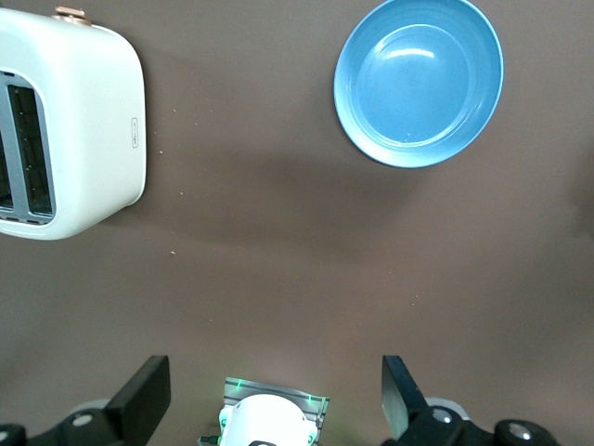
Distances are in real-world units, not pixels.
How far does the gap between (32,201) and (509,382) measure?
75.1cm

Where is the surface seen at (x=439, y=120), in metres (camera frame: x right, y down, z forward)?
(0.178, -0.136, 0.458)

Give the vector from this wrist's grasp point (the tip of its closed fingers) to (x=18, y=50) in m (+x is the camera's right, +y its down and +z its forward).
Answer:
(-0.238, -0.217, 0.151)

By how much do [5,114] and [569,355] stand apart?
2.730 feet

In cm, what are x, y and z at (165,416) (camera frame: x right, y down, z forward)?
(-26.9, 38.0, 71.5)

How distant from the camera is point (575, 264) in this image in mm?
527

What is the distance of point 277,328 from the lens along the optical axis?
2.005 feet

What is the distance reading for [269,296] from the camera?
588 mm

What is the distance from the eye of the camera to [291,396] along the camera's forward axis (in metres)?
0.667

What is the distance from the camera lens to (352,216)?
52.5cm

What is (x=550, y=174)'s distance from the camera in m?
0.481

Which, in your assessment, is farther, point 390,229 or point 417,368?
point 417,368

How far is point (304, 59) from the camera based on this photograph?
17.74 inches

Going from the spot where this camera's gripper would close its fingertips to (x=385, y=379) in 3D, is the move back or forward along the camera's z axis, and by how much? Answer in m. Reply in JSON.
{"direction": "back", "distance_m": 0.022}

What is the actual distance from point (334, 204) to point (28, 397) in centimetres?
73.4

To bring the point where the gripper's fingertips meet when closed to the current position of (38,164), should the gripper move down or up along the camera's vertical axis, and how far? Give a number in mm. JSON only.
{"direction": "up", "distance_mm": 127}

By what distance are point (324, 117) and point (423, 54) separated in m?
0.141

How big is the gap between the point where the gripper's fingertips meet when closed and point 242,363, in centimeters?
52.5

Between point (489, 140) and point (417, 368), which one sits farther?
point (417, 368)

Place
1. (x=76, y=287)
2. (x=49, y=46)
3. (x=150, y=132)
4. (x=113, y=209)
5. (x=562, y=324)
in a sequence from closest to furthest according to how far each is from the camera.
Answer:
(x=49, y=46) < (x=113, y=209) < (x=150, y=132) < (x=562, y=324) < (x=76, y=287)

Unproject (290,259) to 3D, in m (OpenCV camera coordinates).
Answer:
(-0.014, 0.051, 0.559)

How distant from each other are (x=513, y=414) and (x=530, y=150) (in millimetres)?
482

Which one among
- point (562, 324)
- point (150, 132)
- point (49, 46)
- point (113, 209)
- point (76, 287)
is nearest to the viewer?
point (49, 46)

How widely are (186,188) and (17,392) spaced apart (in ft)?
1.938

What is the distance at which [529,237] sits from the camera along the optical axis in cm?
51.7

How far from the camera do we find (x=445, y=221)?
51.8 cm

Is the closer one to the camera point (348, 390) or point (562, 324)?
point (562, 324)
